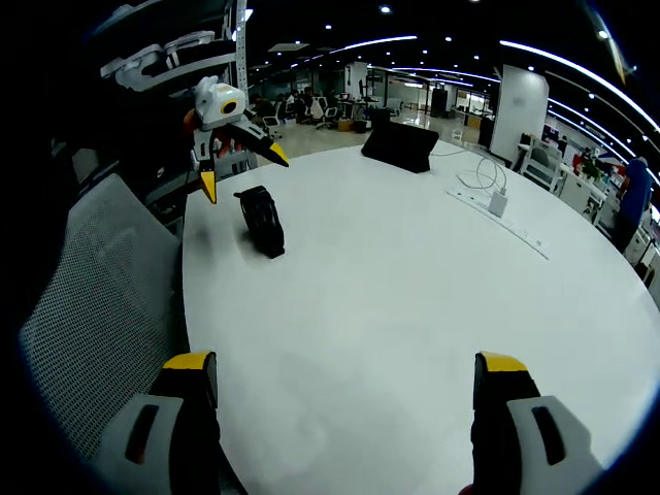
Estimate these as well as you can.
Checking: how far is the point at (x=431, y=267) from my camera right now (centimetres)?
29.5 cm
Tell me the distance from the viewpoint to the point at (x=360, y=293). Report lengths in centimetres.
26.6 cm
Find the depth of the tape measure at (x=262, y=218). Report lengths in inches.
11.4 in
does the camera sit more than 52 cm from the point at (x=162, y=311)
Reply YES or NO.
NO
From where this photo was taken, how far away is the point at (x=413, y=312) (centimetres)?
24.1 cm
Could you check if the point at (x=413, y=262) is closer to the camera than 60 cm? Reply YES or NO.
YES
